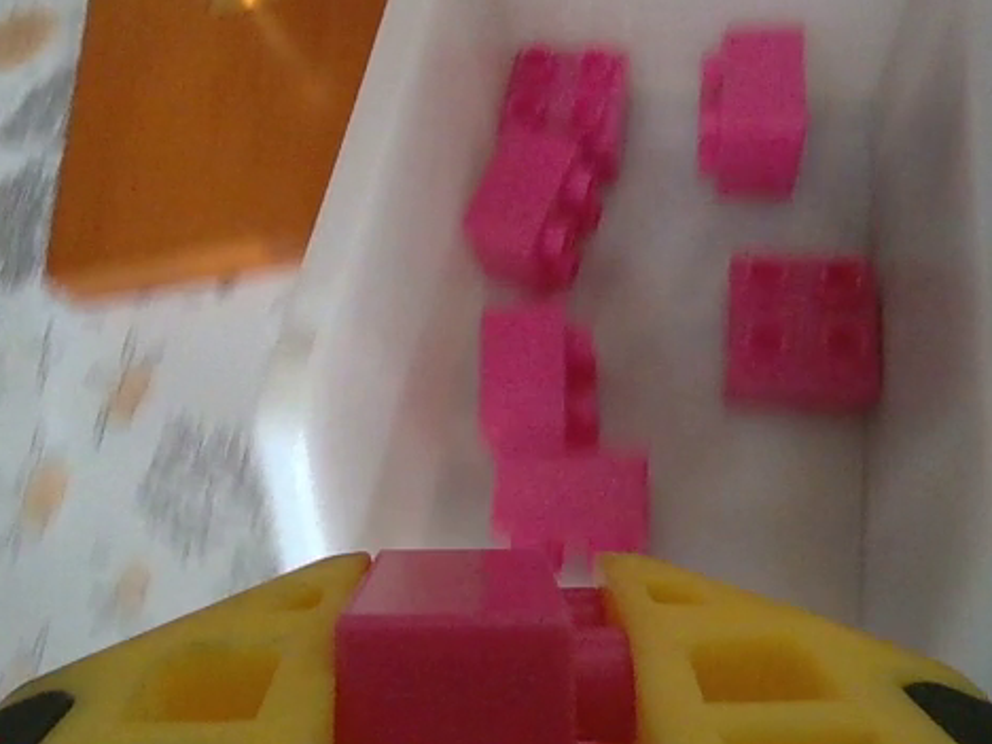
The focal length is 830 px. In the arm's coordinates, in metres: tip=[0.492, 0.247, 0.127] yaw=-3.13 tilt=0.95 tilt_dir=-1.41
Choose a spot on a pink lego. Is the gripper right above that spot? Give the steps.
Pink lego: pixel (437, 677)
Spot straight below the gripper: (485, 598)
Offset right in the picture: about 0.003 m
Offset up in the picture: about -0.010 m
Picture right, in the arm's axes = (cos(yaw), sin(yaw)) = (cos(-3.13), sin(-3.13)) = (-1.000, -0.012)
Picture up, in the arm's axes = (-sin(yaw), cos(yaw)) = (0.012, -1.000)
Move = offset right * picture right + offset up * picture up = 0.003 * (-1.000, -0.012) + (-0.010) * (0.012, -1.000) = (-0.003, 0.010) m
Target = tip + move = (0.492, 0.247) + (-0.003, 0.010) = (0.489, 0.257) m
Distance to move = sqrt((-0.003)^2 + 0.010^2) = 0.010 m
Lined up (within 0.02 m)? 0.010 < 0.02, so yes
